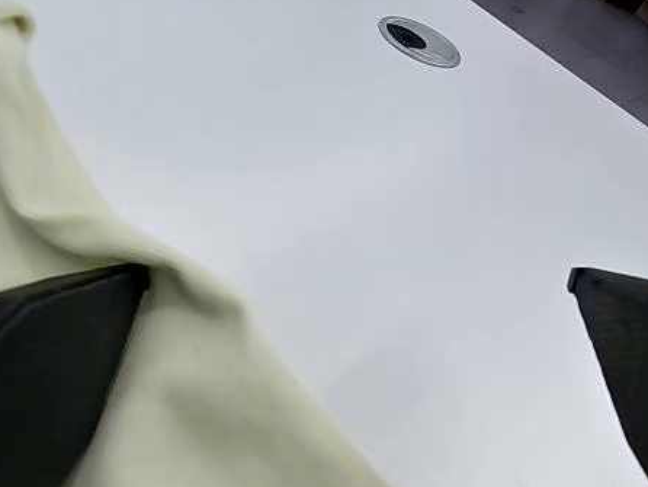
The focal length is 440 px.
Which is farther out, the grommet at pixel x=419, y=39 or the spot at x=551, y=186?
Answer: The grommet at pixel x=419, y=39
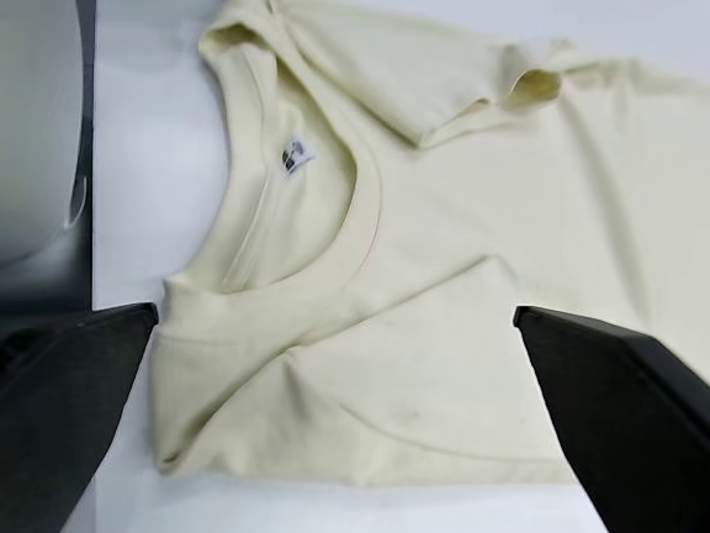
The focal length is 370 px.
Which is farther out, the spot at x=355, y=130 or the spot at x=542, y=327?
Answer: The spot at x=355, y=130
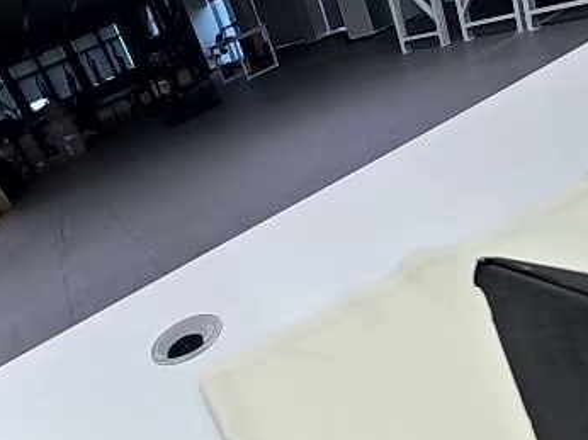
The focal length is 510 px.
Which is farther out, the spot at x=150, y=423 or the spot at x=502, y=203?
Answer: The spot at x=502, y=203
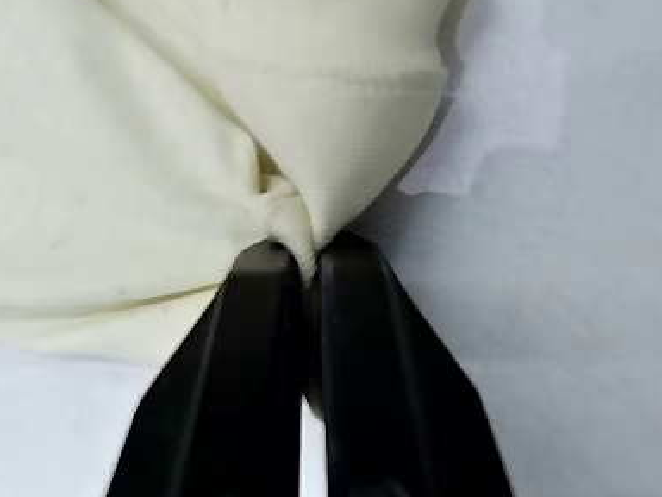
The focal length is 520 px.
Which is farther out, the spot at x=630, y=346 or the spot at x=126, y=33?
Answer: The spot at x=126, y=33
